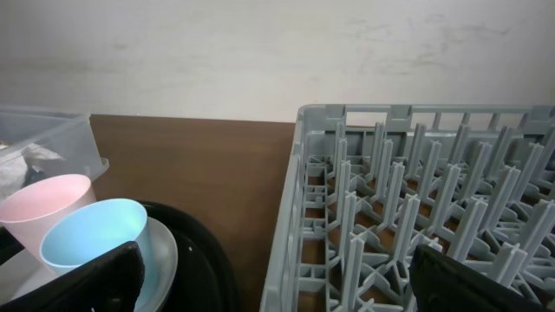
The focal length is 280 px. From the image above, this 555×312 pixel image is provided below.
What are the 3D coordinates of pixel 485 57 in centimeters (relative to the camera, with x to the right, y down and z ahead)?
(37.4, -17.3, 49.5)

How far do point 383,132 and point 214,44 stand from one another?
0.390m

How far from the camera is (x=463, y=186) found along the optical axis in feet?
1.159

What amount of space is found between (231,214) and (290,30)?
374 millimetres

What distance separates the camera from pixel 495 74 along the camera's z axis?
1.652ft

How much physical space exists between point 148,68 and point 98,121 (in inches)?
7.91

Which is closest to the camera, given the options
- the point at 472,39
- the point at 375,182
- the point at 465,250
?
the point at 465,250

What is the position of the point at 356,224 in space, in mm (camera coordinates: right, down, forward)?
(100, 85, 345)

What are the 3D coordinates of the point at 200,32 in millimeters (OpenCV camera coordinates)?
(-155, -256, 585)

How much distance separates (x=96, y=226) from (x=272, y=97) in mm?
443

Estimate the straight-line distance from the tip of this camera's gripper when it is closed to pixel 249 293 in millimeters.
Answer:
203

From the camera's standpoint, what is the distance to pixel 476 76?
513mm

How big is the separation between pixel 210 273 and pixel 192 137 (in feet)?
1.211

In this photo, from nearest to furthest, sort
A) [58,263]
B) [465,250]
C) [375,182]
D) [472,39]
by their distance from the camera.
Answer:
[58,263], [465,250], [375,182], [472,39]

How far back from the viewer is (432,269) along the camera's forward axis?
0.082 meters

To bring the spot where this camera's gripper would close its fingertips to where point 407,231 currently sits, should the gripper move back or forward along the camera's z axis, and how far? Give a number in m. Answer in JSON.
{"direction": "forward", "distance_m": 0.166}

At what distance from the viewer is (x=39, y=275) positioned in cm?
29.1

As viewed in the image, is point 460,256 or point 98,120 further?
point 98,120

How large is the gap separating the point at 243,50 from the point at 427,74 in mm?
366

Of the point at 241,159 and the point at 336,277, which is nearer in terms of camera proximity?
the point at 336,277

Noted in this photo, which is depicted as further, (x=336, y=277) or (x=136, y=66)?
(x=136, y=66)

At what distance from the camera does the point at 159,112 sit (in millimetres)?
706

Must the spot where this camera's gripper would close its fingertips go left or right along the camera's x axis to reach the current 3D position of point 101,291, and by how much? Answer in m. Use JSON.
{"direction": "left", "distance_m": 0.046}

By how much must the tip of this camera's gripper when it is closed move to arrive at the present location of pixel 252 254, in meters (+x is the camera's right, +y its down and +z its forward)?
(-0.024, 0.076, 0.218)

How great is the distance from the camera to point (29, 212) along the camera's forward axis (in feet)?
0.900

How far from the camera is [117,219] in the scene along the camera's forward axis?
0.256 meters

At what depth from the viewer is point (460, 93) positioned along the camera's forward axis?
0.532 metres
